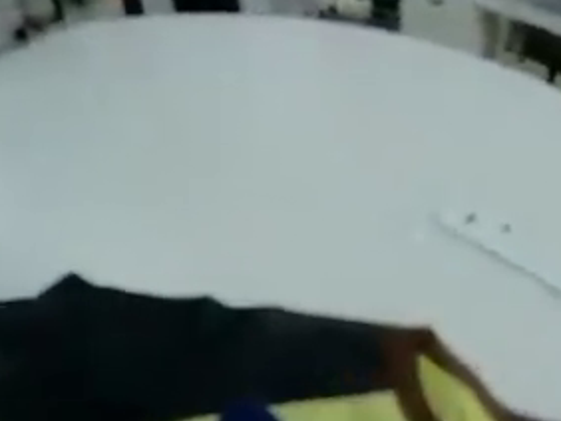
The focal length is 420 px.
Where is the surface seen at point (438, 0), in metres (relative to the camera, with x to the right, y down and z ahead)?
(0.854, -1.097, 1.850)

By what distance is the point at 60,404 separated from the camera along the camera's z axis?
20.6 centimetres

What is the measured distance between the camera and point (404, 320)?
0.264m

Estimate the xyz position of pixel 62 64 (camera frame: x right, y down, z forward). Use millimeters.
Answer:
(-505, -396, 905)

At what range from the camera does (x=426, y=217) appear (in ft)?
1.153

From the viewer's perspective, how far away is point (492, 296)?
0.281 meters

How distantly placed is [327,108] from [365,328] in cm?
34.5

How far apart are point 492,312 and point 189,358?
0.214 metres

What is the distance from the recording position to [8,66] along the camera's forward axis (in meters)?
1.086

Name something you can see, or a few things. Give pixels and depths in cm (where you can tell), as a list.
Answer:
- dark sleeve [98,364]: 23.0 cm
- thin white strip [556,284]

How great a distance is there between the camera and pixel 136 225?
35.0cm

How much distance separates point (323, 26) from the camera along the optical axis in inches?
36.44

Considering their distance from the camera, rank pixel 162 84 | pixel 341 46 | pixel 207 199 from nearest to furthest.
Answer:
pixel 207 199
pixel 162 84
pixel 341 46

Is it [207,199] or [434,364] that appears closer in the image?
[434,364]

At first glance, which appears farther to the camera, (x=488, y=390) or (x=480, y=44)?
(x=480, y=44)

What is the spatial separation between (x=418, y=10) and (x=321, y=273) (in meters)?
2.097

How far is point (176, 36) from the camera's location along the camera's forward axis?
942 mm

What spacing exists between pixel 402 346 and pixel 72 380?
20.8 centimetres
